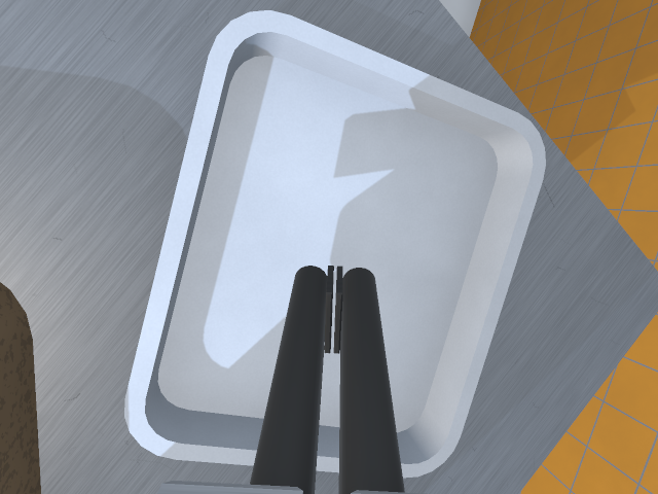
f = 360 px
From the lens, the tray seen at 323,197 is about 13.8 centimeters away.
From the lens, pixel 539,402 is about 18.3 centimeters away.
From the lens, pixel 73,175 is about 12.0 centimeters away.
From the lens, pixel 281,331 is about 14.2 centimeters away.
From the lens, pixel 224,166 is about 12.8 centimeters away.
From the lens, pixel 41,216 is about 11.9 centimeters away.
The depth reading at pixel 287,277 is 13.9 centimeters.
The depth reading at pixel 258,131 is 12.9 centimeters.
